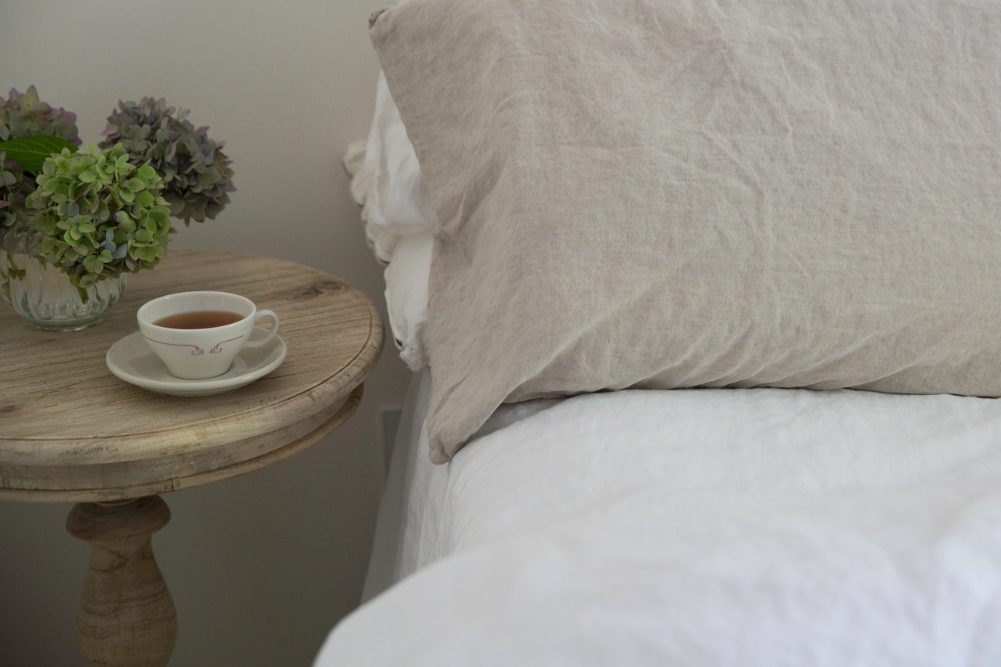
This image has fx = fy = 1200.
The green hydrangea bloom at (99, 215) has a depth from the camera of 102.1 cm.
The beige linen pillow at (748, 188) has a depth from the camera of 95.9 cm.
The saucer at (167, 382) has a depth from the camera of 98.5 cm.
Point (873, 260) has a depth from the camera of 96.4 cm.
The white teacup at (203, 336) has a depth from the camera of 97.3 cm.
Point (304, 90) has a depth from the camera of 142.8 cm.
